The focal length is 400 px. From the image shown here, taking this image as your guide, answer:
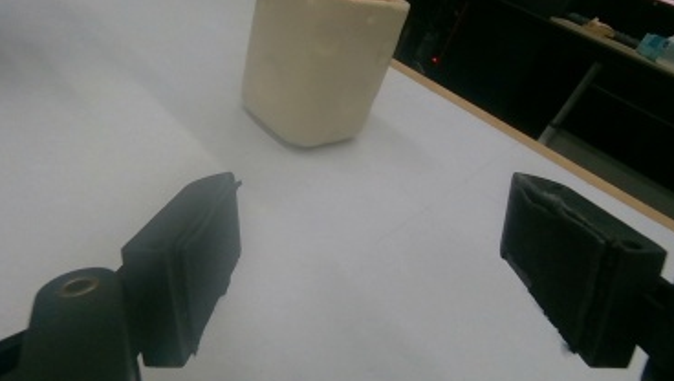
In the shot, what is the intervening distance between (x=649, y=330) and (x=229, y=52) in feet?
1.294

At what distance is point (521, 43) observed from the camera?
1567 mm

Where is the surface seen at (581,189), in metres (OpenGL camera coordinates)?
(0.240, 0.001, -0.386)

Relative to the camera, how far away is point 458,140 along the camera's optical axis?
39.2 centimetres

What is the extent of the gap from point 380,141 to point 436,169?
52 mm

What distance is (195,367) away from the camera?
0.149 metres

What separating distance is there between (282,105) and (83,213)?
0.135 metres

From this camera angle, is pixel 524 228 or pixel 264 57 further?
pixel 264 57

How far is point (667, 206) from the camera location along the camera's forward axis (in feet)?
4.604

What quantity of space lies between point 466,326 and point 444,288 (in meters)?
0.024

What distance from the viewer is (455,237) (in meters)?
0.262

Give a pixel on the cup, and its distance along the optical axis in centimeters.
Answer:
(319, 57), 24.1 centimeters

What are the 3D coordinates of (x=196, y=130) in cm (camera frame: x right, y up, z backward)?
(-9.4, 4.0, -26.9)

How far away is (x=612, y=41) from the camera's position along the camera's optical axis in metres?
1.152

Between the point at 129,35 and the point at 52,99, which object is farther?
the point at 129,35

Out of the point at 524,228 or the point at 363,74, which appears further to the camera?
the point at 363,74

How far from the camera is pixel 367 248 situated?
0.748 feet

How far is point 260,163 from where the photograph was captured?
0.262 meters
